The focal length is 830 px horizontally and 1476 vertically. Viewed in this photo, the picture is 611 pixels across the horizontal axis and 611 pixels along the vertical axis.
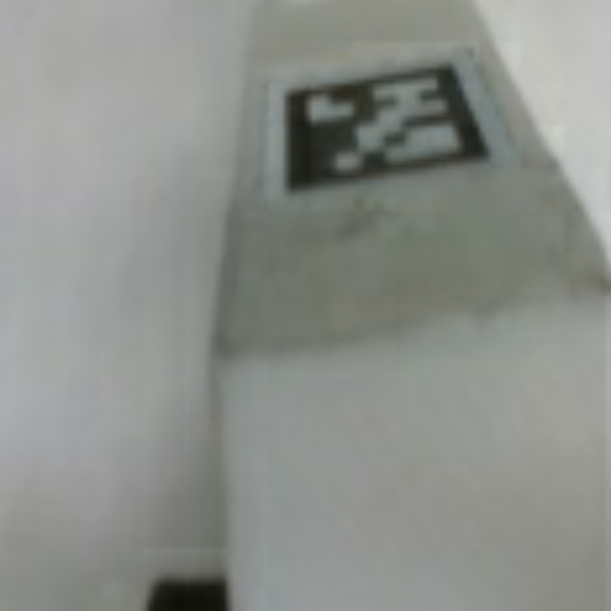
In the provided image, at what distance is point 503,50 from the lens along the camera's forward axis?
135mm

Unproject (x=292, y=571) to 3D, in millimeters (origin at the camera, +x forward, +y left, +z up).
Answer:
(68, 1, -12)

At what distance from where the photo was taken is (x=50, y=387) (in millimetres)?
161

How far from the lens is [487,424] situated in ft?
0.21

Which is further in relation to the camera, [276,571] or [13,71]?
[13,71]

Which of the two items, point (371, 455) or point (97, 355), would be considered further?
point (97, 355)

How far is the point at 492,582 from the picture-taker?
2.66 inches

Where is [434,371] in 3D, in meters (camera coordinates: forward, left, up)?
(0.065, -0.010, -0.003)

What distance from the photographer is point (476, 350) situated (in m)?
0.06

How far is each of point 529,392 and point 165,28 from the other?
104 millimetres

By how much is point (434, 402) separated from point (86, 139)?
10.5cm

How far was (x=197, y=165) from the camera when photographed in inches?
6.19

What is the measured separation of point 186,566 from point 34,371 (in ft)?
0.12

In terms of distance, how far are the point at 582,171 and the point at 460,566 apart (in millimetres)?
83

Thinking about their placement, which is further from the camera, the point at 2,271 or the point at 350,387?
the point at 2,271

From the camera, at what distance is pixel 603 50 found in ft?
0.45

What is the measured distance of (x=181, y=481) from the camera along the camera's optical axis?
0.543 ft

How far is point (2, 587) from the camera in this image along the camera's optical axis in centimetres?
16.5

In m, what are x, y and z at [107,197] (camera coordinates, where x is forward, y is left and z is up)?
(0.156, 0.036, 0.011)
